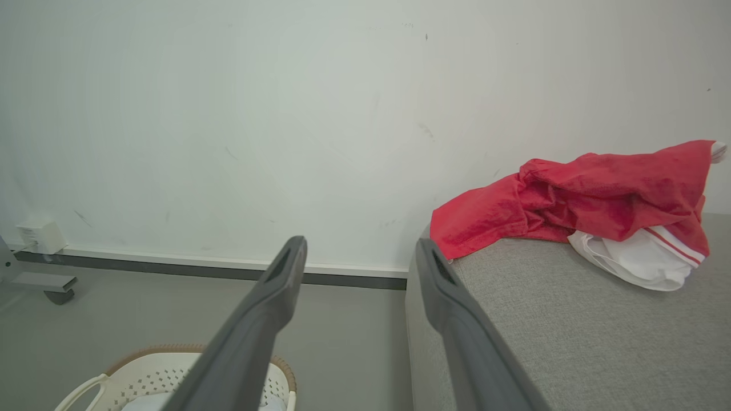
**Question:** Does the surface at x=384, y=222 sit beyond the 0.5 m mark from the camera? (Y/N)
**Answer:** Y.

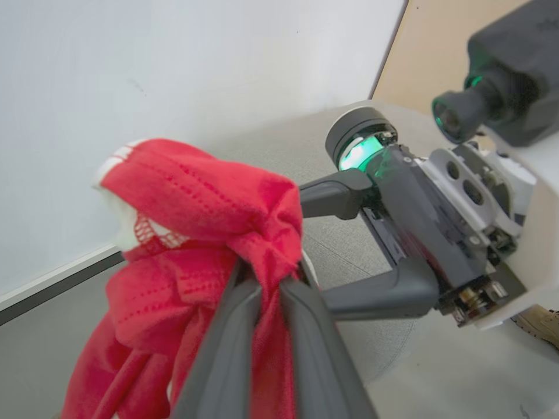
**Question:** Does the surface at x=152, y=42 sit beyond the 1 m mark from the camera? (Y/N)
**Answer:** N.

